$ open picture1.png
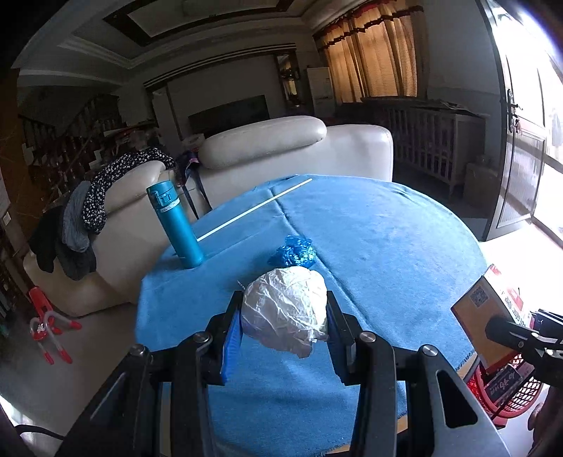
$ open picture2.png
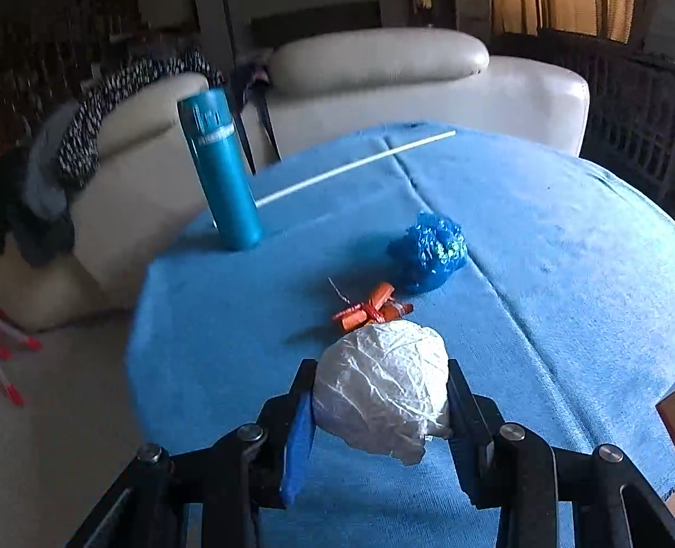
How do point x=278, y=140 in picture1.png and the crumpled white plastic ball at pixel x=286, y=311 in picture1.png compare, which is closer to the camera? the crumpled white plastic ball at pixel x=286, y=311 in picture1.png
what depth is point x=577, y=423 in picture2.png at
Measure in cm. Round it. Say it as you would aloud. twenty-one centimetres
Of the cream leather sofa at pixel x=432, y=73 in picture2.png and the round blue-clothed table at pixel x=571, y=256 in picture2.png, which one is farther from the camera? the cream leather sofa
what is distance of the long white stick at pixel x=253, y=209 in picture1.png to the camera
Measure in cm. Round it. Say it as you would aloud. seventy-one centimetres
